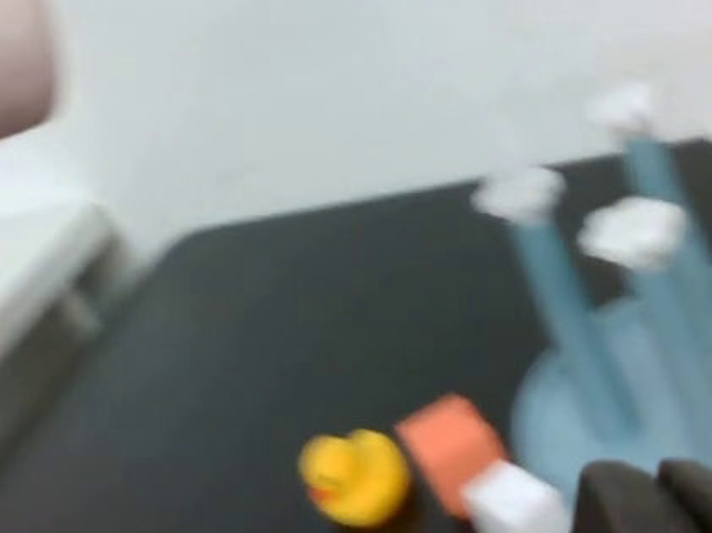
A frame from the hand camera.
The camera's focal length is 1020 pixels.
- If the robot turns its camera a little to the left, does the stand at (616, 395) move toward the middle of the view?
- no
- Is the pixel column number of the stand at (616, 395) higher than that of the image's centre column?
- yes
